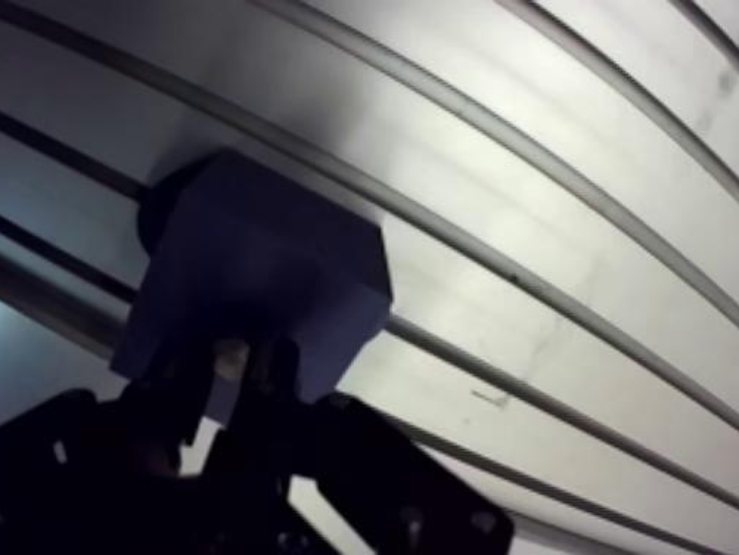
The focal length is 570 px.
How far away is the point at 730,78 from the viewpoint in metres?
0.214

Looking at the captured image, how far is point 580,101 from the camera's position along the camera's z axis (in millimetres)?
220

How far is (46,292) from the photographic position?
25.0cm

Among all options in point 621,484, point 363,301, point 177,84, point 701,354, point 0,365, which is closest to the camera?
point 363,301

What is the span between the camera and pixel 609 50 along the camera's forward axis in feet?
0.692

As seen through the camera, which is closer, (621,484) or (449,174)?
(449,174)

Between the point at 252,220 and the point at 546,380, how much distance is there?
0.179m

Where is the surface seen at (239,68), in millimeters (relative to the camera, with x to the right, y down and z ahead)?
(-51, -84, 211)

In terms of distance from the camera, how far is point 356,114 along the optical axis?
221 millimetres

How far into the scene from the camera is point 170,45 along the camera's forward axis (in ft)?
0.674

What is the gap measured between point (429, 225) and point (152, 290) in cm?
12.5

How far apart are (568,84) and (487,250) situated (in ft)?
0.272

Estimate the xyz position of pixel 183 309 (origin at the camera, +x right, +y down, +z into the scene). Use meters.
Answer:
(-0.059, 0.010, 0.172)

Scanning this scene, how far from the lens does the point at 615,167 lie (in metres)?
0.232

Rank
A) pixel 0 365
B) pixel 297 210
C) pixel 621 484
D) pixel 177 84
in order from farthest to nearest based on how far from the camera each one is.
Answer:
pixel 621 484 → pixel 0 365 → pixel 177 84 → pixel 297 210

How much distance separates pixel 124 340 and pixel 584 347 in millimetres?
212

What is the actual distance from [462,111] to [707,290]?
165 millimetres

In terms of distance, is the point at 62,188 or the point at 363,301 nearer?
the point at 363,301

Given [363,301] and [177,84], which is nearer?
[363,301]

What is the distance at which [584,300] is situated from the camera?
10.14 inches

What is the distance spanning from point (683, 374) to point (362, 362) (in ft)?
0.611

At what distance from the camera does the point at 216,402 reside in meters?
0.186

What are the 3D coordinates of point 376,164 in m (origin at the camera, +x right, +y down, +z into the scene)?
(0.003, -0.046, 0.229)
